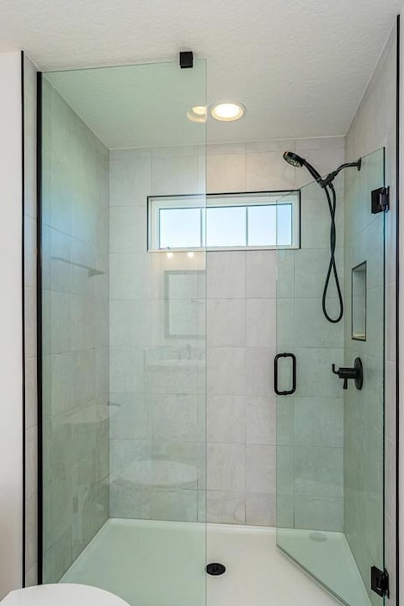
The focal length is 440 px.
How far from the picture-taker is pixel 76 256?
6.89 ft

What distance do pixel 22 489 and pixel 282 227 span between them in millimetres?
1860

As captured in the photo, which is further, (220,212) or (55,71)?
(220,212)

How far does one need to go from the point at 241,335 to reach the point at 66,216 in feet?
4.06

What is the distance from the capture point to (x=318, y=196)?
243 centimetres

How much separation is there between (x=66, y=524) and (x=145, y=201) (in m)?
1.56

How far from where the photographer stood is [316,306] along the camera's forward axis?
2.36 meters

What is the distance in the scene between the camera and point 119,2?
62.4 inches

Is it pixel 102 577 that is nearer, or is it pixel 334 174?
pixel 102 577

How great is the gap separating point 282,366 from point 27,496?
1483 mm

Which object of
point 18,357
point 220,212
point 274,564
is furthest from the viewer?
point 220,212

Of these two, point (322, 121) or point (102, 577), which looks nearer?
point (102, 577)

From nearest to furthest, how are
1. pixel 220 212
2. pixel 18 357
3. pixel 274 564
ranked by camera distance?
pixel 18 357 → pixel 274 564 → pixel 220 212

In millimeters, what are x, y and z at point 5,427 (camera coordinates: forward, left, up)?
(1832, 828, -530)

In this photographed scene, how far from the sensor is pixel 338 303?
232cm

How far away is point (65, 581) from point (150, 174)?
1.90 meters

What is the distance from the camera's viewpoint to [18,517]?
70.3 inches

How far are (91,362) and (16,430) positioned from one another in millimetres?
447

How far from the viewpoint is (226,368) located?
2.72 meters

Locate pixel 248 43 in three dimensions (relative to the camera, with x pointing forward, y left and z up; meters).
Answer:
(1.80, -0.19, 1.02)

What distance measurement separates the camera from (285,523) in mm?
2419

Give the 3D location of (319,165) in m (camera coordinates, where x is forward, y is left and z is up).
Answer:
(2.70, -0.71, 0.83)

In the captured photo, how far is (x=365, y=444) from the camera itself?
1.96 m
